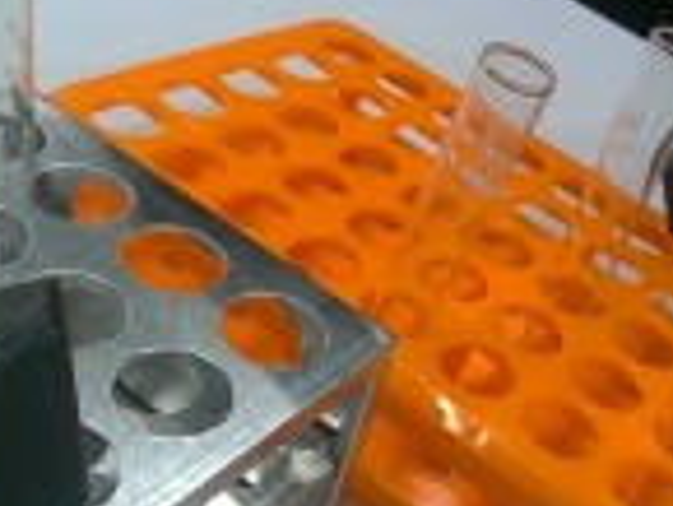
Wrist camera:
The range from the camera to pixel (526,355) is 8.8 in.
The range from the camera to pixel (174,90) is 12.0 in.
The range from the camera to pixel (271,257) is 7.5 in.
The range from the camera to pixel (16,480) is 3.1 in.
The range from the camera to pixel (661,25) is 46.0 in.
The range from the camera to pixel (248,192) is 9.9 in.
